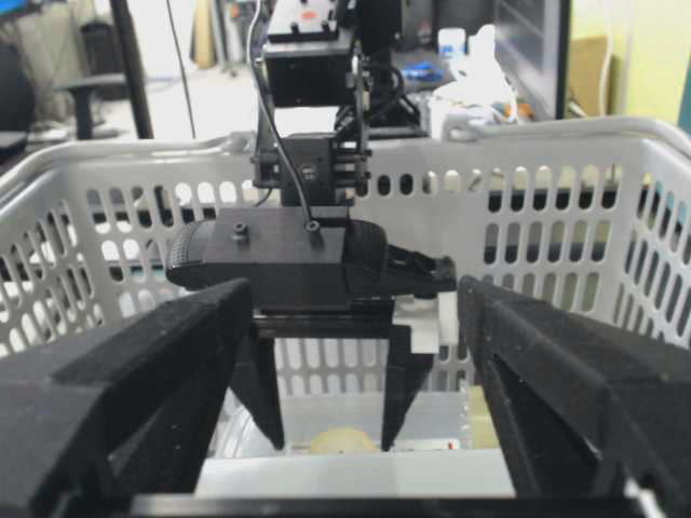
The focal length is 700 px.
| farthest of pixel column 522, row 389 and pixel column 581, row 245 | Pixel column 581, row 245 |
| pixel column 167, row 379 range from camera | 4.1 inches |
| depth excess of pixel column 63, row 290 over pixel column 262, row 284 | 5.7 inches |
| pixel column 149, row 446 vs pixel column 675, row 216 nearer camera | Pixel column 149, row 446 |
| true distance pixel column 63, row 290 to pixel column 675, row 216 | 14.1 inches |
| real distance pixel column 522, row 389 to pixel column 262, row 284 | 6.8 inches |
